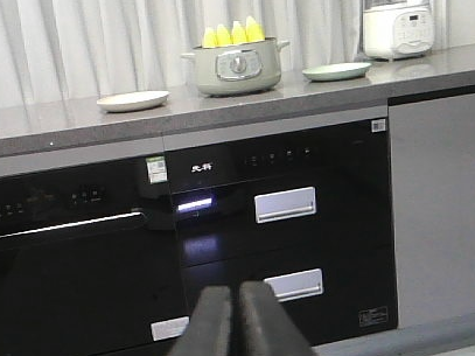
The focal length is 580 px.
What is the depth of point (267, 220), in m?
1.510
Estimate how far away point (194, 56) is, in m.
1.544
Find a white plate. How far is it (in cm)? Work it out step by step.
Pixel: (337, 71)
Edges: (304, 74), (368, 69)
Span in pixels = sqrt((368 - 304)^2 + (74 - 69)^2) = 64 px
Real span: about 17.8 cm
Depth = focal length * real span / span in pixels = 580 * 17.8 / 64 = 161.3 cm
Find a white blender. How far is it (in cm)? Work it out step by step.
Pixel: (398, 16)
Edges: (364, 1), (428, 1)
Span in pixels = 428 - 364 = 64 px
Real span: about 21.9 cm
Depth = focal length * real span / span in pixels = 580 * 21.9 / 64 = 198.5 cm
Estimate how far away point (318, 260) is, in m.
1.584
